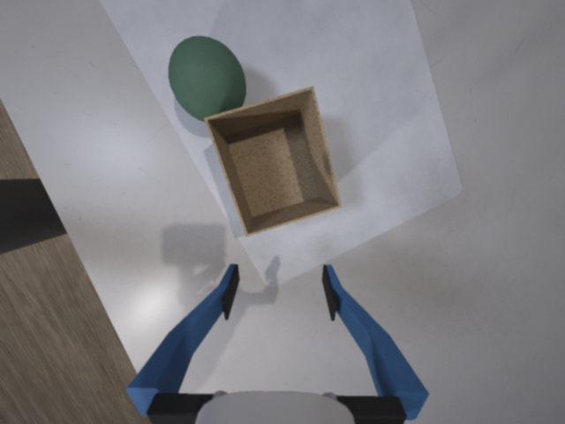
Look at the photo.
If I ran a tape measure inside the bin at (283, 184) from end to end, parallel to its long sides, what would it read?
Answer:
approx. 10 centimeters
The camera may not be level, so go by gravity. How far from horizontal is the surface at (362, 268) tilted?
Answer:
approx. 0°
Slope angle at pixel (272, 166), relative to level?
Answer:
approx. 0°
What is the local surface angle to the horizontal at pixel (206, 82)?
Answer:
approx. 22°
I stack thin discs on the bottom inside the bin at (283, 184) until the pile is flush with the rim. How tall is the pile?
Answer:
approx. 7 centimeters
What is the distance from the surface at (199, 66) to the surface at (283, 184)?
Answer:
approx. 13 centimeters
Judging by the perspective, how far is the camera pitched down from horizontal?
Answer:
approx. 78°
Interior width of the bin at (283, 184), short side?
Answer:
approx. 9 centimeters
